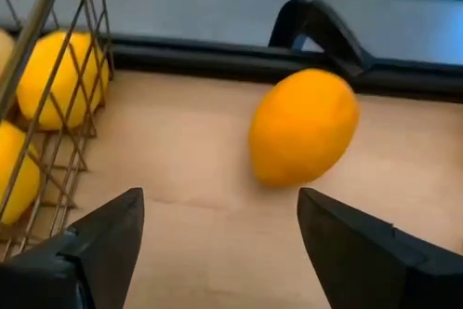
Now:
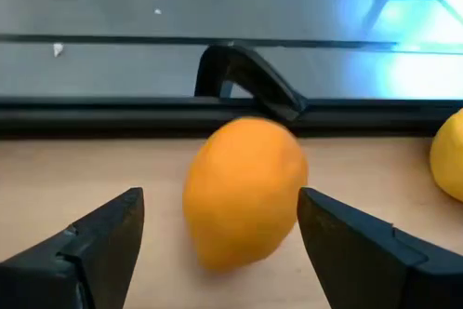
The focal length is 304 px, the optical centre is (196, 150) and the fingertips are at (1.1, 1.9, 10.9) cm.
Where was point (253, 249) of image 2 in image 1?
[298, 178]
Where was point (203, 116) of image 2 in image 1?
[274, 65]
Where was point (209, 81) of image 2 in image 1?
[284, 33]
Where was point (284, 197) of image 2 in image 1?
[332, 141]
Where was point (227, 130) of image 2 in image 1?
[293, 80]
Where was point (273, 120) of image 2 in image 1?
[338, 75]
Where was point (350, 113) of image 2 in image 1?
[416, 75]
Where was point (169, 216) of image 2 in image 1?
[237, 140]
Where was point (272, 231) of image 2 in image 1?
[317, 166]
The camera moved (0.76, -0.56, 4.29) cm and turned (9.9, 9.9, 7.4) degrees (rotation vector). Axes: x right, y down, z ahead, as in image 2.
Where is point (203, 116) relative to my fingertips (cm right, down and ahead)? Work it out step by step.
Same point in image 1: (274, 65)
Lens distortion: small
Corrected for the turn = (274, 65) rotated by (-9.9, -9.9, -7.4) degrees = (211, 116)
Parallax in x = 211 − 203 = 8 px, too small to triangulate
Depth ≈ 20.1 cm
Right of the camera = (x − centre x) × depth / focal length = (203 − 196) × 20.1 / 304 = 0.5 cm
Down from the camera = (y − centre y) × depth / focal length = (116 − 150) × 20.1 / 304 = -2.2 cm
From the fingertips = (right, down, depth) − fingertips = (0.5, -2.2, 20.1) − (1.1, 1.9, 10.9) = (-0.6, -4.1, 9.2) cm
Would closing now pinch that exact spot? no
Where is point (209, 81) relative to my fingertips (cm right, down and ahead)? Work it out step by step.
Same point in image 1: (284, 33)
Lens distortion: small
Corrected for the turn = (284, 33) rotated by (-9.9, -9.9, -7.4) degrees = (215, 86)
Parallax in x = 215 − 209 = 6 px, too small to triangulate
Depth ≈ 22.0 cm
Right of the camera = (x − centre x) × depth / focal length = (209 − 196) × 22.0 / 304 = 0.9 cm
Down from the camera = (y − centre y) × depth / focal length = (81 − 150) × 22.0 / 304 = -5.0 cm
From the fingertips = (right, down, depth) − fingertips = (0.9, -5.0, 22.0) − (1.1, 1.9, 10.9) = (-0.2, -6.9, 11.1) cm
Would closing now pinch that exact spot? no
